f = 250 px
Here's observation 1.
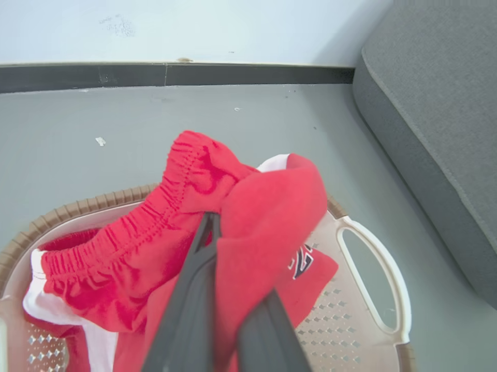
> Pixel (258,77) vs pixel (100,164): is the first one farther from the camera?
Yep
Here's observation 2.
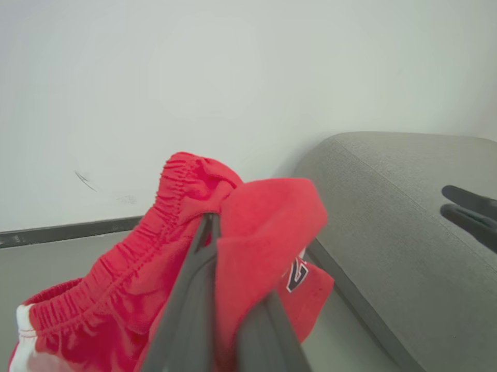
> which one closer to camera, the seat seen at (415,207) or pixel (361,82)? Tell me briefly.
The seat seen at (415,207) is closer.
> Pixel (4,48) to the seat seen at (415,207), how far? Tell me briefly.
My estimate is 68.8 cm.
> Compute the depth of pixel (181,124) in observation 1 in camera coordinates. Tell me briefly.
I'd estimate 42.6 cm.
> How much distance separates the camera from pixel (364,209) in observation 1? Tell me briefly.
Roughly 48.3 cm from the viewpoint.
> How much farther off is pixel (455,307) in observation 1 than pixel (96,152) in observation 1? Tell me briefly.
Pixel (455,307) in observation 1 is farther by 10.6 cm.
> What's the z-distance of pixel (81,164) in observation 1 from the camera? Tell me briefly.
33.5 cm from the camera.
